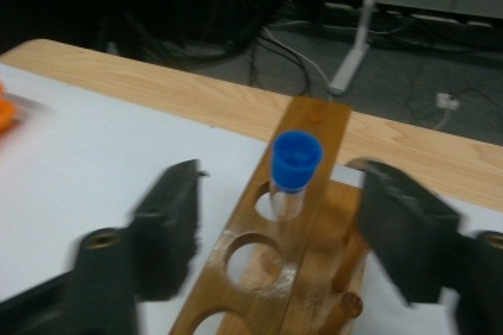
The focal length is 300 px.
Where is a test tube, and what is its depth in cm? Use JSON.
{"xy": [296, 147], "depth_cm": 10.2}
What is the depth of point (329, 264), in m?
0.185
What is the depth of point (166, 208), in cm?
7.1
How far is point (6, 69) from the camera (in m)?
0.392
